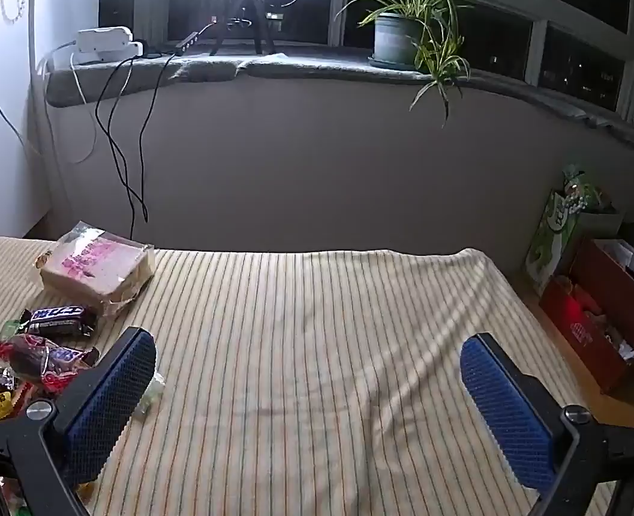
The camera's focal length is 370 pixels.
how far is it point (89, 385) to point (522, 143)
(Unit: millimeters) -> 835 millimetres.
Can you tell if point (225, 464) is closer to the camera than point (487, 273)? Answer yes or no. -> Yes.
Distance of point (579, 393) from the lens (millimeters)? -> 258 millimetres.
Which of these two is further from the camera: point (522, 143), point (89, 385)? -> Point (522, 143).
